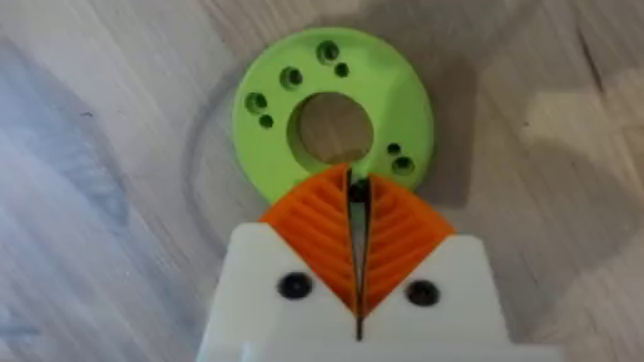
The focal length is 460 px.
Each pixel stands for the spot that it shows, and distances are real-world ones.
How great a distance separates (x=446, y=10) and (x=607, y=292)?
0.515ft

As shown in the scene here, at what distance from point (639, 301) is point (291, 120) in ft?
0.62

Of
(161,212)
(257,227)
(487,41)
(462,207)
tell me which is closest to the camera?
(257,227)

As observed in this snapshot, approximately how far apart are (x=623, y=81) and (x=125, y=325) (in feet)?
0.95

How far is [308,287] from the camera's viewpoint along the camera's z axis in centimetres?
14.2

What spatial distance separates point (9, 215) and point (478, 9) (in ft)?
0.88

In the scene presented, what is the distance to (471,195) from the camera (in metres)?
0.21

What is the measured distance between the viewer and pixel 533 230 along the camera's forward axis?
21.4 centimetres

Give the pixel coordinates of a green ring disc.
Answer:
(332, 117)

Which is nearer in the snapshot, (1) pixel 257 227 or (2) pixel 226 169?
(1) pixel 257 227

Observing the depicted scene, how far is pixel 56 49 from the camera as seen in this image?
228 millimetres

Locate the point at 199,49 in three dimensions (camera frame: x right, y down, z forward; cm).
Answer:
(-5.7, -6.1, 21.6)

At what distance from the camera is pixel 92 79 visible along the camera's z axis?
23.0cm

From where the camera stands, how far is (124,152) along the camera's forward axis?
24.0cm

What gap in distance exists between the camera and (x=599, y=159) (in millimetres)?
199

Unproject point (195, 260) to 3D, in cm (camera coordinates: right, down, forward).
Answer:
(-6.8, 4.3, 25.2)

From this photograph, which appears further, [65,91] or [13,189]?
[13,189]

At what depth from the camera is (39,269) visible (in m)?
0.27
